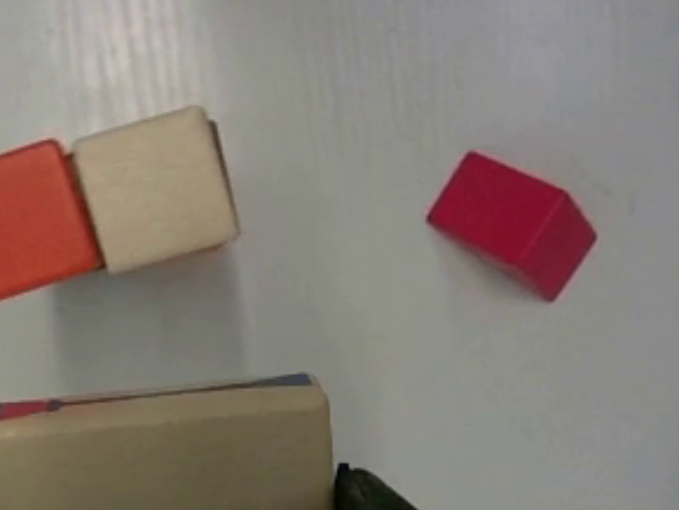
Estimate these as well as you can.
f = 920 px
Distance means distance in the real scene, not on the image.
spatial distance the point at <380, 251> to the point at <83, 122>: 4.6 in
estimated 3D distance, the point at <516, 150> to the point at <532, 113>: 0.6 in
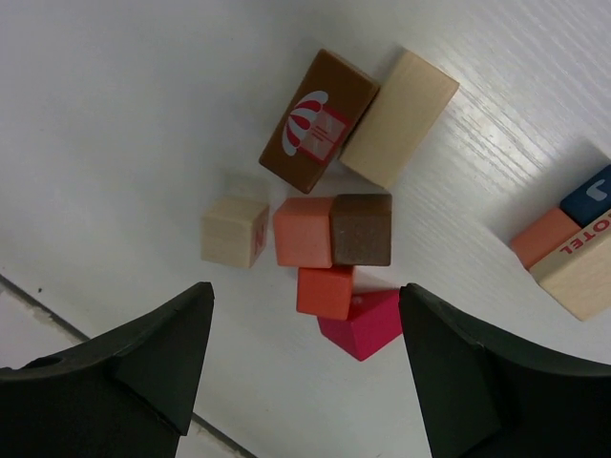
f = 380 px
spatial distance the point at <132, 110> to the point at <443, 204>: 7.2 in
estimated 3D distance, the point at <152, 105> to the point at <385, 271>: 6.5 in
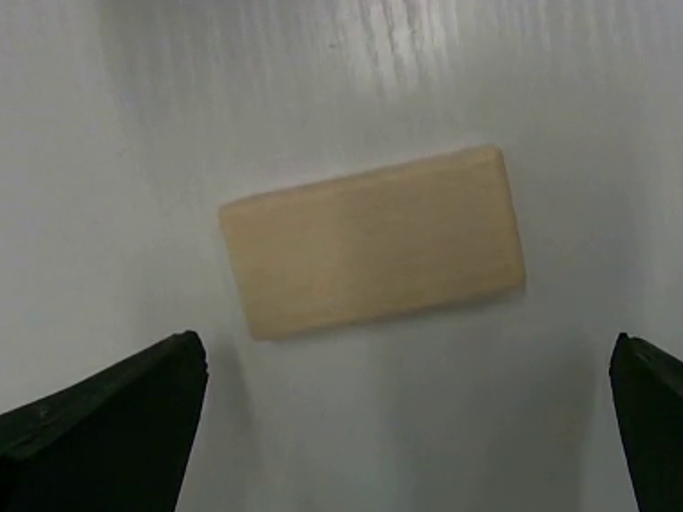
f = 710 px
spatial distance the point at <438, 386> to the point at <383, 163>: 2.1 in
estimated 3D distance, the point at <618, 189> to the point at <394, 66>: 2.2 in
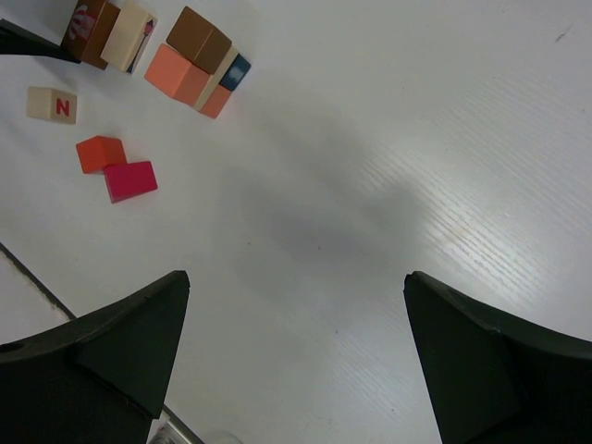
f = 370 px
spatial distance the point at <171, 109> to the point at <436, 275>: 11.3 in
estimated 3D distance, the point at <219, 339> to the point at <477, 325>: 12.1 in
